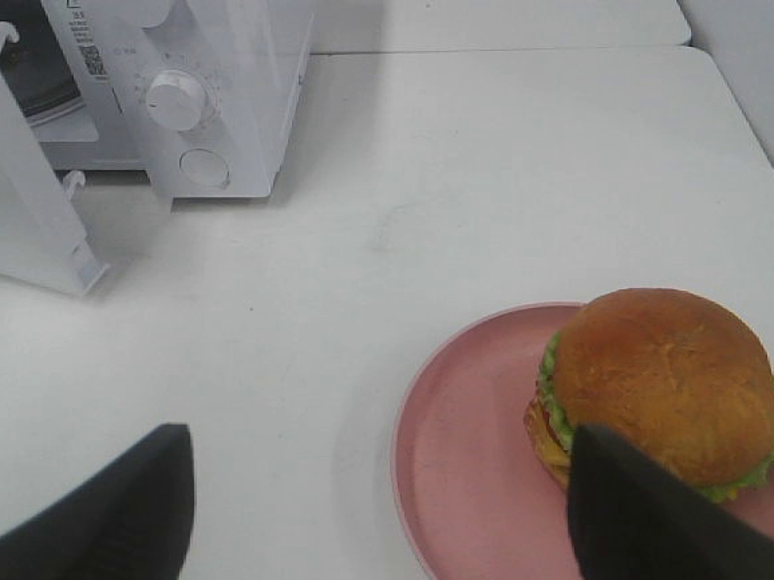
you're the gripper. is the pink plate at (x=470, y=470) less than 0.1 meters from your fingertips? no
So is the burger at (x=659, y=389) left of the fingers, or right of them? right
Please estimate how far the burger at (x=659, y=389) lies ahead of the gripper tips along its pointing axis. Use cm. 15.4 centimeters
